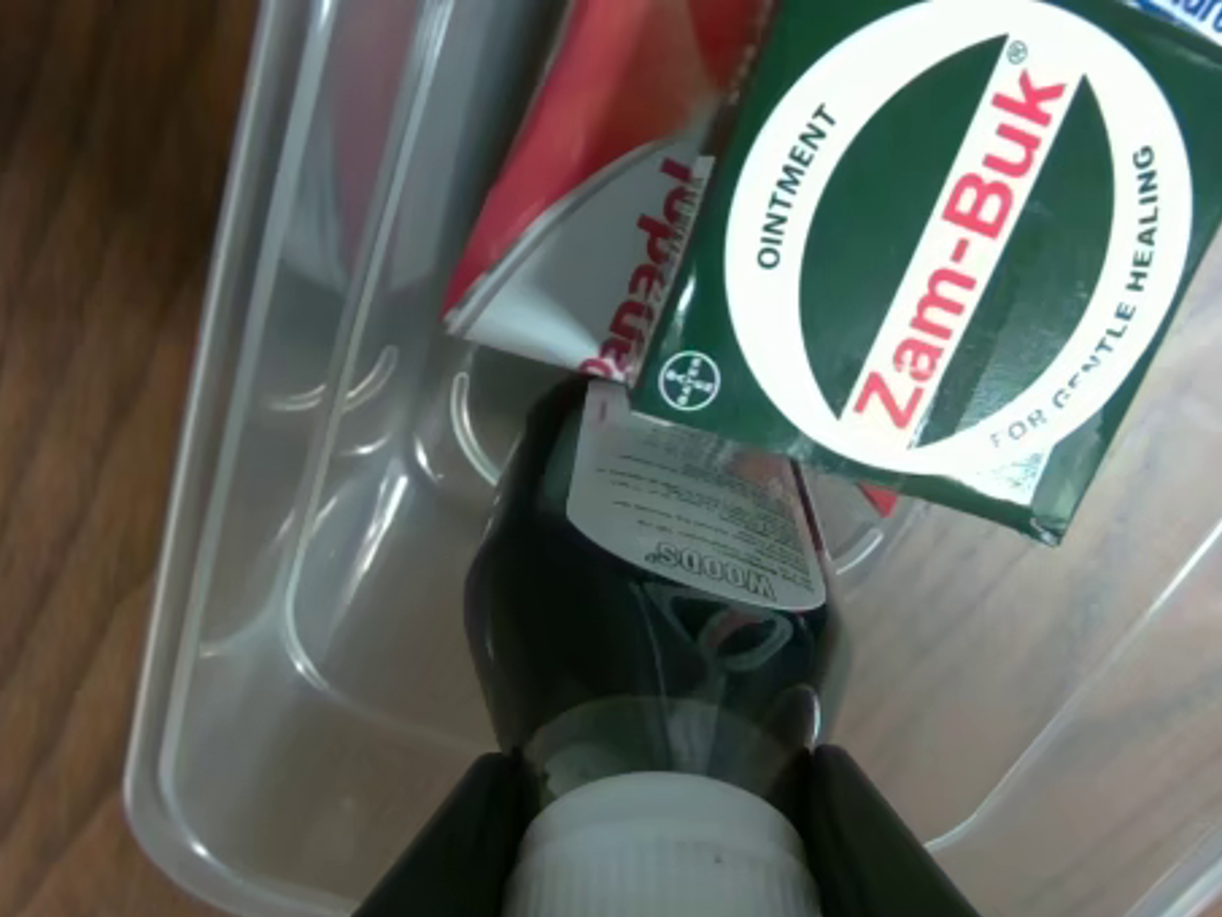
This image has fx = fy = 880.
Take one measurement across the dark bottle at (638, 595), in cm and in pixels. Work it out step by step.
Actual span ≈ 4.5 cm
Endpoints: (467, 590), (826, 601)
Span in the image = sqrt((826 - 467)^2 + (601 - 590)^2) = 359 px
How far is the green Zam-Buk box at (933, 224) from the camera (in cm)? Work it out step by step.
Actual span ≈ 6.0 cm
Endpoints: (715, 154), (1175, 303)
Span in the image = sqrt((1175 - 715)^2 + (303 - 154)^2) = 484 px
Distance = focal length * actual span / span in the image = 880 * 6.0 / 484 = 10.9 cm
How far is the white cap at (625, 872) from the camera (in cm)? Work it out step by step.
Actual span ≈ 2.6 cm
Endpoints: (513, 872), (807, 872)
Span in the image = 807 - 513 = 294 px
Distance = focal length * actual span / span in the image = 880 * 2.6 / 294 = 7.8 cm
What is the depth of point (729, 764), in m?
0.084
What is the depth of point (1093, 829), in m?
0.244
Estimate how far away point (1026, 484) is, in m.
0.119
